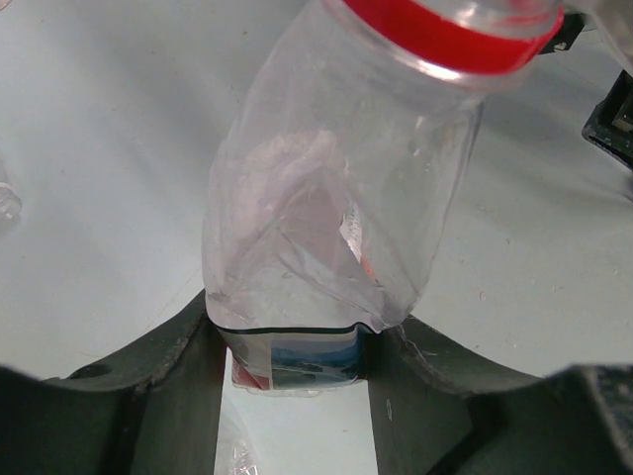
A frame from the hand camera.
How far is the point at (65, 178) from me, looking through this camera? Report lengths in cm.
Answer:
Looks like 39.0 cm.
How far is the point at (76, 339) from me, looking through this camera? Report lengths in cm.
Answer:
Looks like 34.9 cm.
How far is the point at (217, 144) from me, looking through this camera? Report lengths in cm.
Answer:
Looks like 37.0 cm.
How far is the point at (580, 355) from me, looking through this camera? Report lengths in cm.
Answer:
Looks like 28.5 cm.
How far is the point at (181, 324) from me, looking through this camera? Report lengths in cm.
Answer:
Looks like 10.2 cm.
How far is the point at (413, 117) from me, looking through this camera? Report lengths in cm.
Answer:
Looks like 14.8 cm.
